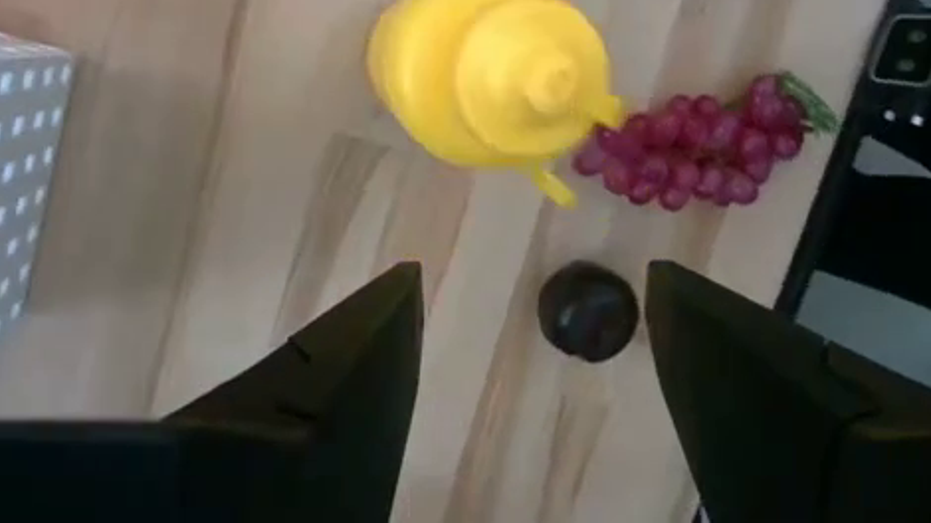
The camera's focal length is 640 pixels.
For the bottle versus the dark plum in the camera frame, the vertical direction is up.
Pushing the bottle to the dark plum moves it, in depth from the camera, farther
